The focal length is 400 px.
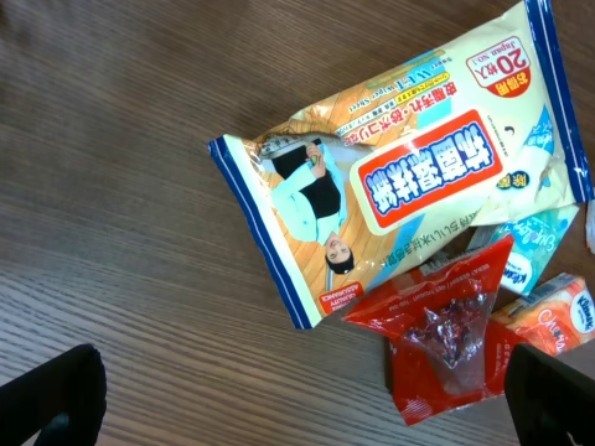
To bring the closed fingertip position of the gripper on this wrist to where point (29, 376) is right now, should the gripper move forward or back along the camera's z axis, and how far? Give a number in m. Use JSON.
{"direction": "back", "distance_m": 0.019}

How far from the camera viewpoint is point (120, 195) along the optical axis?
0.852ft

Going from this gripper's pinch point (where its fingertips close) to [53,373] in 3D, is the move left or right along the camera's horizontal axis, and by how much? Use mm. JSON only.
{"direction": "left", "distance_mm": 49}

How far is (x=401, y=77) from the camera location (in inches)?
9.46

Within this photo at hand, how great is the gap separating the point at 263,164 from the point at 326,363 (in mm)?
167

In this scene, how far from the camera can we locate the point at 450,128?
9.38 inches

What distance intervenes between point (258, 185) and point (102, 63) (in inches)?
4.74

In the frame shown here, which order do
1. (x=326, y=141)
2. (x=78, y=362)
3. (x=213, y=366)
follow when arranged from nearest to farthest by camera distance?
(x=78, y=362), (x=326, y=141), (x=213, y=366)

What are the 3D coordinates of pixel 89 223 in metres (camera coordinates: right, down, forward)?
(-0.134, 0.000, 0.261)

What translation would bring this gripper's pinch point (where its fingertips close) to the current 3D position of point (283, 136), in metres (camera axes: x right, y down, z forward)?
(-0.009, -0.083, 0.135)

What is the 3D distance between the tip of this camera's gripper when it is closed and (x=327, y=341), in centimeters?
21.6

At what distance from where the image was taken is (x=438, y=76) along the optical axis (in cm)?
23.7

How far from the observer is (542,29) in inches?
9.55

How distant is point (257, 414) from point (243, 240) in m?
0.14

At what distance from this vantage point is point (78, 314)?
273 millimetres

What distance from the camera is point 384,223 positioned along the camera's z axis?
0.818ft

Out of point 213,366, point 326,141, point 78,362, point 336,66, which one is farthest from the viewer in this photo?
point 213,366

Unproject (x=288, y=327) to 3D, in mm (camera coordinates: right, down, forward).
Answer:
(-7, 77, 295)

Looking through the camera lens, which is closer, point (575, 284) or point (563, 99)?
point (563, 99)

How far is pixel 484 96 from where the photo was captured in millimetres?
235

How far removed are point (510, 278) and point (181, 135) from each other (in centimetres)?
24.4

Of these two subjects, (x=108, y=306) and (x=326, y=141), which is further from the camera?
(x=108, y=306)

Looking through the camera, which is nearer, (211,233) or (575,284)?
(211,233)

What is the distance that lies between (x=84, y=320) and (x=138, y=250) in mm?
62

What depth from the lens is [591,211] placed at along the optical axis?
0.30 metres

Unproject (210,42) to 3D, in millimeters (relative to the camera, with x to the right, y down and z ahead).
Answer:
(-53, -110, 247)

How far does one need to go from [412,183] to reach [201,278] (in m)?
0.15
